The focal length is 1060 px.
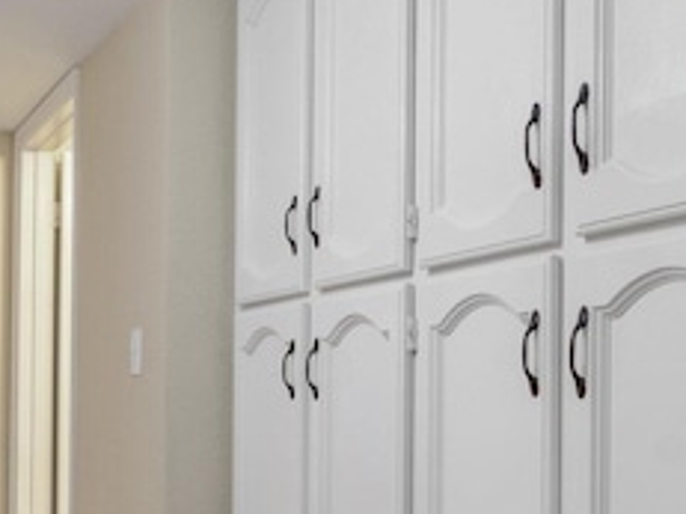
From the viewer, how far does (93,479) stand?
286cm

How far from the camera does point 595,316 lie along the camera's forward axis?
143cm

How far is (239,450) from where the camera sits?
95.0 inches

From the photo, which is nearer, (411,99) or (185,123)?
(411,99)

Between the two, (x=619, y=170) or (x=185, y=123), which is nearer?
(x=619, y=170)

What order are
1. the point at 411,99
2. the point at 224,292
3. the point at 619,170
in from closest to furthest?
the point at 619,170, the point at 411,99, the point at 224,292

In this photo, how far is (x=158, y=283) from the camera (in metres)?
2.49

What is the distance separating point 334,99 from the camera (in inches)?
84.1

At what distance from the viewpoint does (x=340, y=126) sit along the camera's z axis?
6.93ft

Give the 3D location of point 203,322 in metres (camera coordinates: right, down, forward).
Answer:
(-0.32, 0.16, 2.46)

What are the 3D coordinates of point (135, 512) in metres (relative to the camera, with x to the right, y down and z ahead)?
(-0.50, 0.62, 2.53)

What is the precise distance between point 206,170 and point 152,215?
6.6 inches

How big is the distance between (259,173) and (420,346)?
2.50 feet

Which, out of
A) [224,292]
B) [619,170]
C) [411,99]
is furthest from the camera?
[224,292]

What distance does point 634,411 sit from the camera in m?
1.36

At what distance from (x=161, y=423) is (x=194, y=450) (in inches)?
3.8

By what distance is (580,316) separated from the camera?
1456mm

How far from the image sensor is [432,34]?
6.06 ft

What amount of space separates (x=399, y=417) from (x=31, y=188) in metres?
2.37

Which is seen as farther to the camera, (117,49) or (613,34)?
(117,49)

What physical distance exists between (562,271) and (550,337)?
0.31 ft

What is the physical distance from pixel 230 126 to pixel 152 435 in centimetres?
74

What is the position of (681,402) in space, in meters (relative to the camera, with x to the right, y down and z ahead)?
(0.42, 0.18, 1.28)
